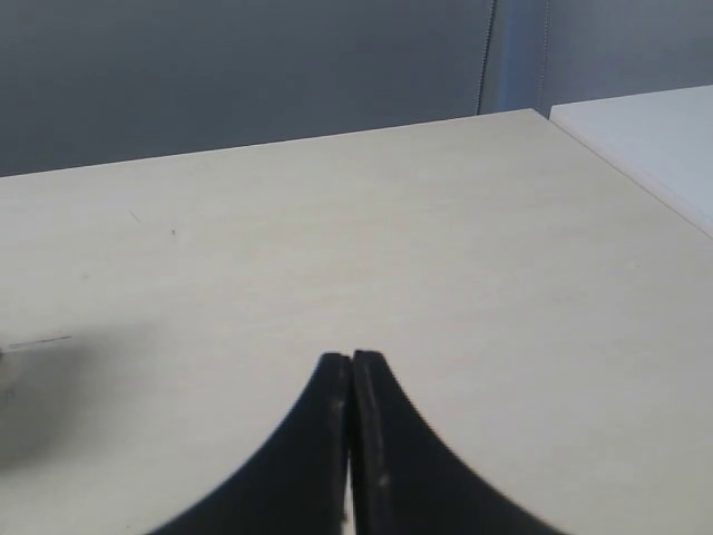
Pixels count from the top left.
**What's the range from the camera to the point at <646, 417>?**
About 32.4 cm.

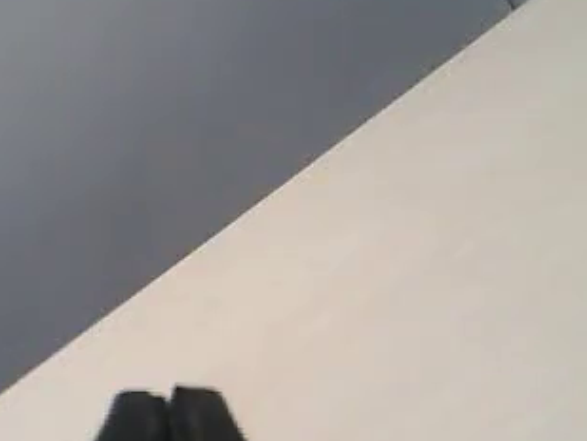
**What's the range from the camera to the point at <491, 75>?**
About 66.3 cm.

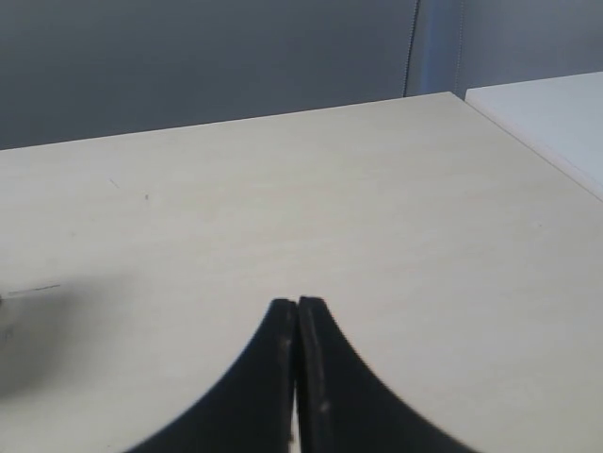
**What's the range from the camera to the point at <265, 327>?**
About 9.8 cm.

